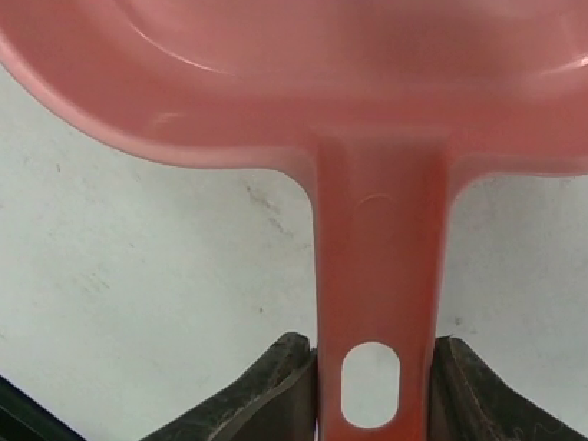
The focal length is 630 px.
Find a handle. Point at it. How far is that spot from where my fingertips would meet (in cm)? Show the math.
Where the fingertips would meet: pixel (370, 343), depth: about 14.9 cm
Handle: pixel (380, 196), depth: about 12.1 cm
Ahead = object depth - fingertip depth = 12.1 - 14.9 = -2.8 cm
Right of the fingertips: about 0.3 cm
Down from the fingertips: about -3.2 cm
Total distance = sqrt(ahead^2 + right^2 + down^2) = sqrt((-2.8)^2 + 0.3^2 + (-3.2)^2) = 4.3 cm
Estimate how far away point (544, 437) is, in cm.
8.1
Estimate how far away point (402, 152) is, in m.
0.119
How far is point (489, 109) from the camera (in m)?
0.132
